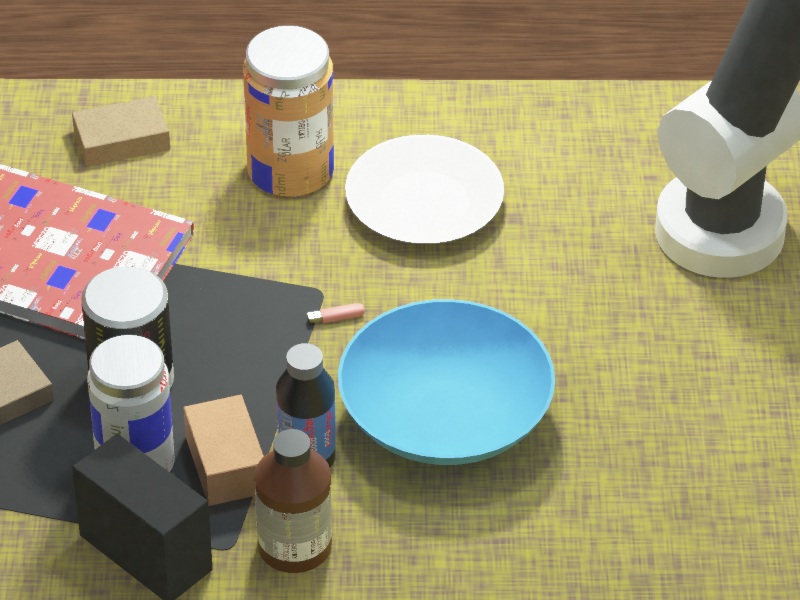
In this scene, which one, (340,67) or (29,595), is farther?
(340,67)

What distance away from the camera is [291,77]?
258.9 cm

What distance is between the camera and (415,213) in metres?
2.675

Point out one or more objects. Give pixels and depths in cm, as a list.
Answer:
- jar (132, 396): 235.4 cm
- box (121, 131): 272.1 cm

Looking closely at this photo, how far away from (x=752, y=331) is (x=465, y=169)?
0.324 m

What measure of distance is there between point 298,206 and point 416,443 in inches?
12.59

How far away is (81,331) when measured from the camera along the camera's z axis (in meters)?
2.559

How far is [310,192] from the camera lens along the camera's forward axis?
2691 mm

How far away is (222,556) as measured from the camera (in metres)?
2.389

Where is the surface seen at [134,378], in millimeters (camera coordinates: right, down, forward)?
(-218, 64, 2352)

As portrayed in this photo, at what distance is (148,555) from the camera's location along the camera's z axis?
232.8cm

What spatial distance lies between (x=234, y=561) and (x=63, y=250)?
0.388 metres

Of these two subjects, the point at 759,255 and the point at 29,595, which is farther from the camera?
the point at 759,255

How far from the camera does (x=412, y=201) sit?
8.814 feet

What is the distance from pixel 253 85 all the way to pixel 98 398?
0.387m

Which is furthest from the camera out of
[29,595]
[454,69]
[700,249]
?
[454,69]

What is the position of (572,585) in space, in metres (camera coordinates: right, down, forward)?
(0.142, 0.236, 2.370)

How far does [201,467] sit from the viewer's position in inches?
95.26
